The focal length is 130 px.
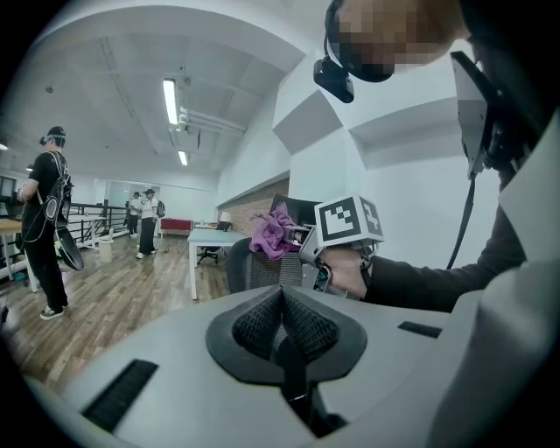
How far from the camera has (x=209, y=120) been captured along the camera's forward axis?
77.59 inches

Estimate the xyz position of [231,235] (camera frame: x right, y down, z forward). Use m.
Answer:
(-0.743, 0.213, 1.925)

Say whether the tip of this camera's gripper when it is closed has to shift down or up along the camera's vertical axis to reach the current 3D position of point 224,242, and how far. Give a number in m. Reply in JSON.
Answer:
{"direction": "down", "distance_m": 0.184}

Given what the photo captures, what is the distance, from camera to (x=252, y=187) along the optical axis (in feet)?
5.349

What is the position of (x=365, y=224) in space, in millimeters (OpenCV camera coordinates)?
(100, 3, 139)

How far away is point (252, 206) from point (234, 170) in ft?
3.964

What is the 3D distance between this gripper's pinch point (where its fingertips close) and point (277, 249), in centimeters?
14.2

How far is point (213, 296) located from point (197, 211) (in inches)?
156.26

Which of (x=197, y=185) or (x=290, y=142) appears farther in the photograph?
(x=197, y=185)

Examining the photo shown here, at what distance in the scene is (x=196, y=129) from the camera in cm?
225.3

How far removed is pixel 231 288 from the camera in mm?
265

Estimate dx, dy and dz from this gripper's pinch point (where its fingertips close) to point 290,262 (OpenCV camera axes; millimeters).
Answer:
(18, 48, 204)

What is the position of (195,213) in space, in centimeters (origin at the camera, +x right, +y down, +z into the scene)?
(-317.6, -32.8, 443.9)

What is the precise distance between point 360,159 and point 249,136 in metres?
2.081

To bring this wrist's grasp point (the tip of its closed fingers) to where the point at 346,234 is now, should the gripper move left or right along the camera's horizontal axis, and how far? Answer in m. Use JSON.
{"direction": "right", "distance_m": 0.072}

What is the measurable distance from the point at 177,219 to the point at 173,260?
249.9cm

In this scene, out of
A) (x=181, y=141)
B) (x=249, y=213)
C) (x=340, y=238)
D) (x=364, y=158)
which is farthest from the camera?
(x=181, y=141)

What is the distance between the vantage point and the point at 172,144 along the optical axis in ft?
8.628

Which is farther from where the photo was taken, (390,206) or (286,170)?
(286,170)

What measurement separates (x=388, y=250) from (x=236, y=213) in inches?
100.90

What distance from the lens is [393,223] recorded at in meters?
0.474

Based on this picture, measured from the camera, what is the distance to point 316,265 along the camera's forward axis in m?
0.184

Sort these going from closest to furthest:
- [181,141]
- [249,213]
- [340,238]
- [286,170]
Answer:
[340,238] < [286,170] < [249,213] < [181,141]

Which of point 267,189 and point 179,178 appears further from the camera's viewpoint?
point 179,178

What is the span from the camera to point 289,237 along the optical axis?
0.780 feet

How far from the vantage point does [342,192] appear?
20.16 inches

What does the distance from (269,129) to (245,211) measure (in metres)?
1.296
